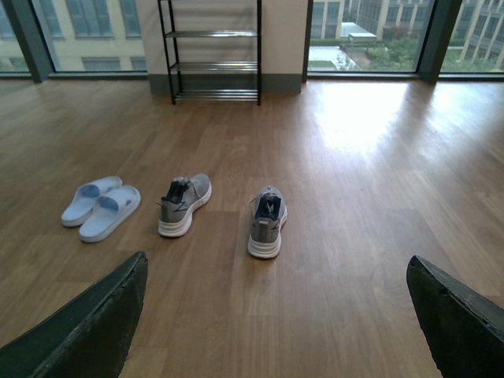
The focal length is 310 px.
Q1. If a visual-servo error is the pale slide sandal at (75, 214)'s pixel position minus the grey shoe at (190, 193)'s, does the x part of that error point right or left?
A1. Left

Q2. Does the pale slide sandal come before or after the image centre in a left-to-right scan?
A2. Before

